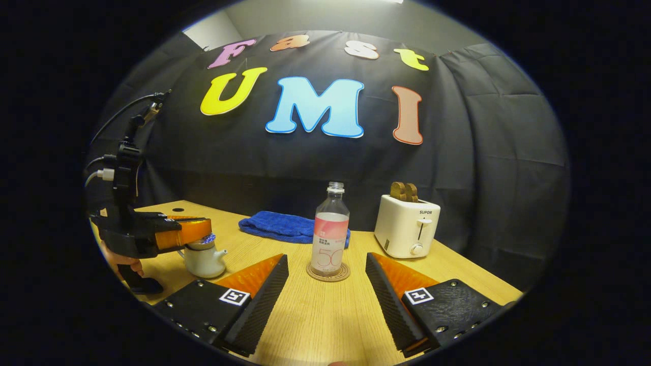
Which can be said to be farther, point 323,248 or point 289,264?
point 289,264

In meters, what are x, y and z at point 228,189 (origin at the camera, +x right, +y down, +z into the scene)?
(-0.396, 0.009, 0.554)

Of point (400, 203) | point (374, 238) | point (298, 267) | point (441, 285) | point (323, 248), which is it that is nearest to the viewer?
point (441, 285)

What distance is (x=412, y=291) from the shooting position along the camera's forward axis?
66mm

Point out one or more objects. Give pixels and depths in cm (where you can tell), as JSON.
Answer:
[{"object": "uncapped water bottle", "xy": [330, 231]}, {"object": "white toaster", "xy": [407, 226], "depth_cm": 33.0}, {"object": "round coaster", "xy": [339, 274], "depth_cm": 27.4}, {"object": "small white teapot", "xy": [203, 260], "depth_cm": 16.9}, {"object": "folded blue towel", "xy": [285, 226], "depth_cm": 44.6}, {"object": "teapot lid", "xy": [207, 239], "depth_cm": 18.5}]

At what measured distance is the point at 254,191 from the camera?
555 mm

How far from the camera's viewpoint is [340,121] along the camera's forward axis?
0.544 m

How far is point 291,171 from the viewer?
54.9 centimetres

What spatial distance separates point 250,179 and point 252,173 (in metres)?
0.029

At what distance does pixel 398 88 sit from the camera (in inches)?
21.31

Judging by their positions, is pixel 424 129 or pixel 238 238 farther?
pixel 424 129

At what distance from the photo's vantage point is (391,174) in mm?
575

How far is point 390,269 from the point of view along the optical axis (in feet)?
0.349

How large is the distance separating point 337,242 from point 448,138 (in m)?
0.709

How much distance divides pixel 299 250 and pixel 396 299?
342mm

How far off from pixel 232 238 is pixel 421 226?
48.3cm

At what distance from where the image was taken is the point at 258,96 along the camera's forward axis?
514mm

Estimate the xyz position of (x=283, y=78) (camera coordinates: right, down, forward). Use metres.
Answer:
(-0.191, -0.532, 0.517)
